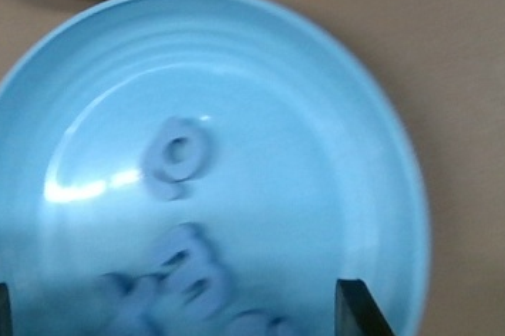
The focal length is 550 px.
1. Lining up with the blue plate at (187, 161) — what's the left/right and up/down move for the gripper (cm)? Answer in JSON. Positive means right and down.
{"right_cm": 0.1, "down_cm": -2.1}
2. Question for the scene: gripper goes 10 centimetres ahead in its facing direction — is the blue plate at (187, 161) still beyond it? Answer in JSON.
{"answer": false}
